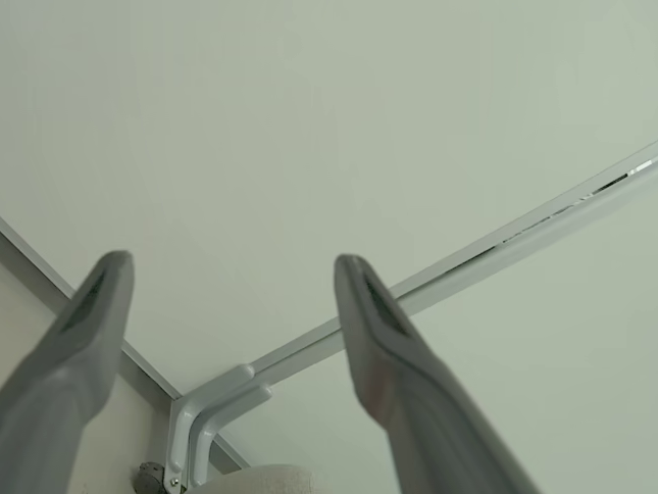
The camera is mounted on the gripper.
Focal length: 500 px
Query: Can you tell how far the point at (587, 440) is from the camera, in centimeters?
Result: 124.9 centimeters
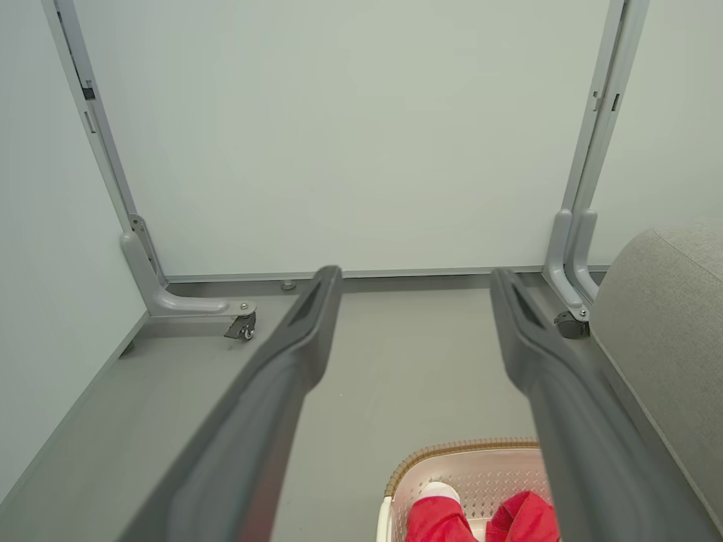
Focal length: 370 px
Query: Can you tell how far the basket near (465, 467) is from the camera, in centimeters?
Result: 45.2 centimeters
